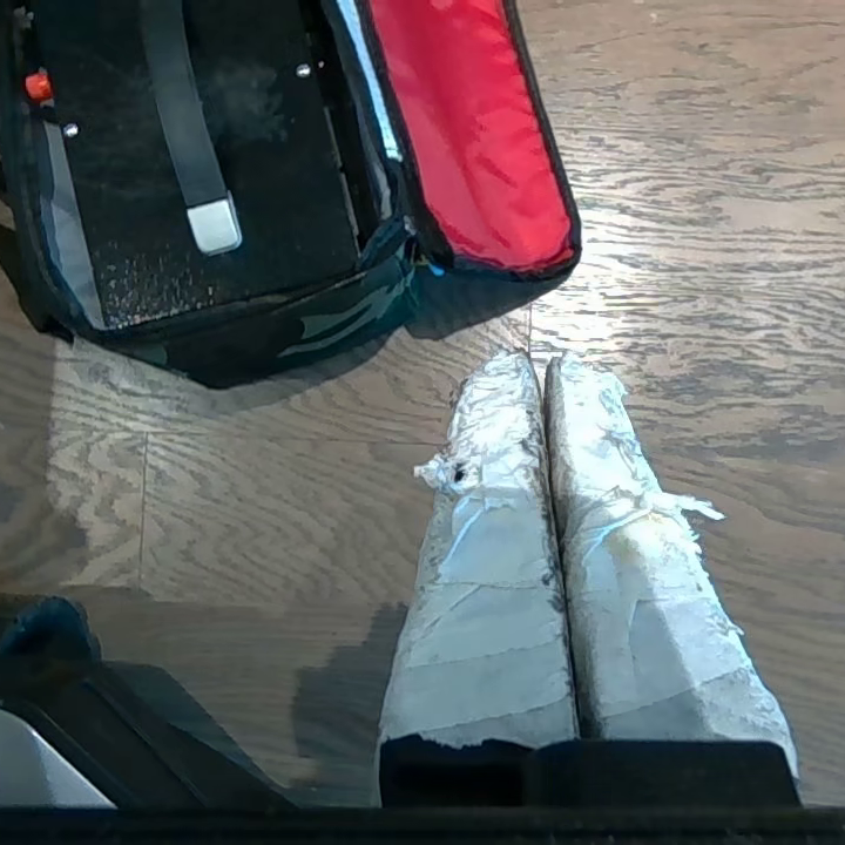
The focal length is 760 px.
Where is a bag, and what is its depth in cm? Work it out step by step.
Pixel: (282, 323)
Endpoints: (6, 193), (570, 193)
Span in pixels = 570 - 6 = 564 px
Physical span ≈ 37.6 cm
Depth = focal length * physical span / span in pixels = 760 * 37.6 / 564 = 50.7 cm
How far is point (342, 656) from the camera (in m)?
0.57
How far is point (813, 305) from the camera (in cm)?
57.7
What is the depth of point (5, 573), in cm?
57.5
